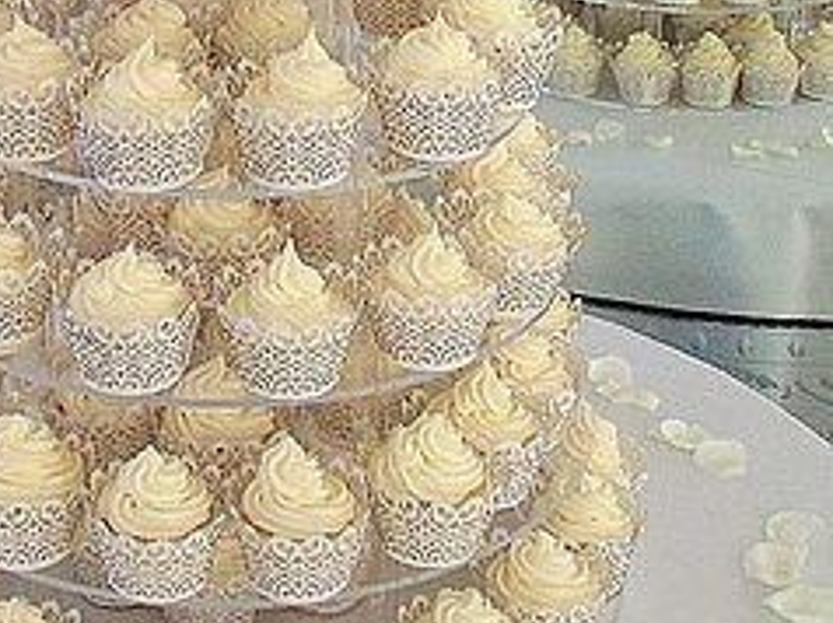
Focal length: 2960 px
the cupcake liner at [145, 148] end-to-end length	0.2 feet
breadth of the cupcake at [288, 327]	0.2 feet
